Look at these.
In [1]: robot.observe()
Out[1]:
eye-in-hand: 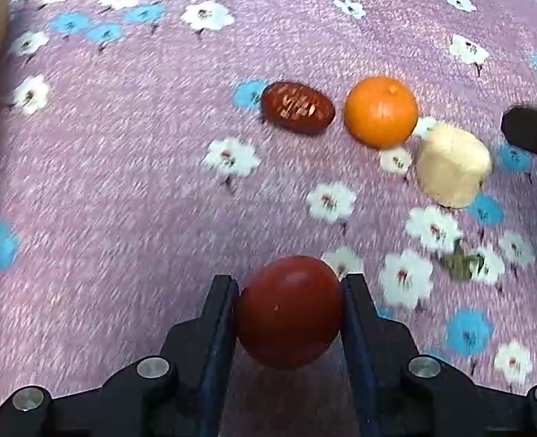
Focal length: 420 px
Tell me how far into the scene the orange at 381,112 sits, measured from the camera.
approximately 0.170 m

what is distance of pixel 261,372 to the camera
approximately 0.132 m

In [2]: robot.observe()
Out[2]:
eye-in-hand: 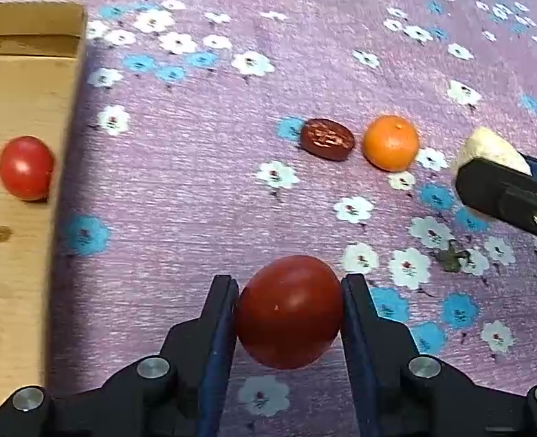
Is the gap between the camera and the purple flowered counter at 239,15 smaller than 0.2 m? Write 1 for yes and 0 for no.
0

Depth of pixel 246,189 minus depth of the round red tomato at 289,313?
approximately 0.108 m

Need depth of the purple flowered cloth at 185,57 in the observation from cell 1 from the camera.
approximately 0.191 m

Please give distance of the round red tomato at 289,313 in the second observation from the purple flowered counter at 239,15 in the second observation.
approximately 0.267 m

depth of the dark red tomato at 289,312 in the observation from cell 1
approximately 0.106 m

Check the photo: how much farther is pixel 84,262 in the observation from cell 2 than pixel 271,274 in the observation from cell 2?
approximately 0.066 m

